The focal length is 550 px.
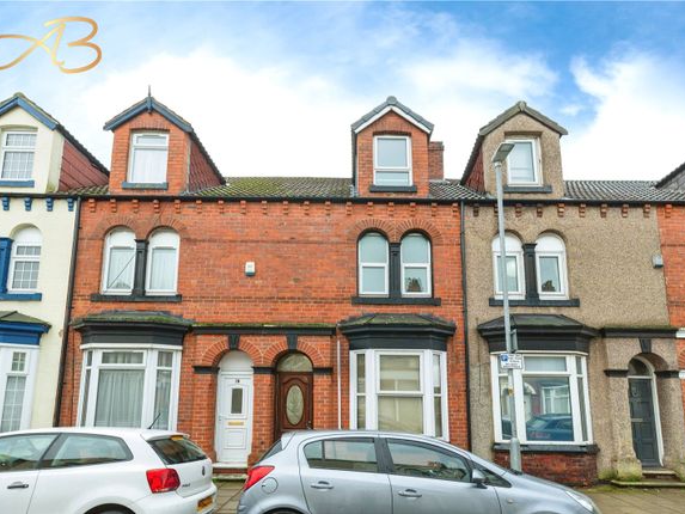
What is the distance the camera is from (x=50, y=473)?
22.3 feet

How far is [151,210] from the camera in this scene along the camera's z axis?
13.9m

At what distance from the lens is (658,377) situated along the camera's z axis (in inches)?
512

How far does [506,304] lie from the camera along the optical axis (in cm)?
1062

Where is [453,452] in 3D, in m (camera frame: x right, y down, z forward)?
(1.42, 2.49, 6.98)

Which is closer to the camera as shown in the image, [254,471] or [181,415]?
[254,471]

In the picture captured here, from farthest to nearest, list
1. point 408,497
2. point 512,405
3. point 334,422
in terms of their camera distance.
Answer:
point 334,422 → point 512,405 → point 408,497

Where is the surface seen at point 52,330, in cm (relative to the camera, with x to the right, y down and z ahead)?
(-679, 172, 1310)

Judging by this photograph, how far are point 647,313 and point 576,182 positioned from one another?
6180mm

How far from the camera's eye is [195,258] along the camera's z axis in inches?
536

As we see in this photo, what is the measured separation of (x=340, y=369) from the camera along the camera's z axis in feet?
42.1

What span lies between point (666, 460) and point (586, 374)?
266 cm

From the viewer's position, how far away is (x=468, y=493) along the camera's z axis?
6596 millimetres

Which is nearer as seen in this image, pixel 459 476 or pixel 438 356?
pixel 459 476

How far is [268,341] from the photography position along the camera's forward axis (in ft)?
42.4

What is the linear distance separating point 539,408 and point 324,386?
4.94 metres

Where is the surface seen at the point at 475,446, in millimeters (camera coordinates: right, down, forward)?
(2996, 4276, 12357)

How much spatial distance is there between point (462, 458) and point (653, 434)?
8.56 metres

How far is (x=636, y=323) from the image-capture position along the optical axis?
13.0 m

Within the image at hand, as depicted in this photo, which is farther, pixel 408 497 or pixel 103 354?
pixel 103 354

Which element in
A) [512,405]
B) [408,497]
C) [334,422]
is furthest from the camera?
[334,422]

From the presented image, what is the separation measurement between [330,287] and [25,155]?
28.4 ft

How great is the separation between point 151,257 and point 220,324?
8.61 ft
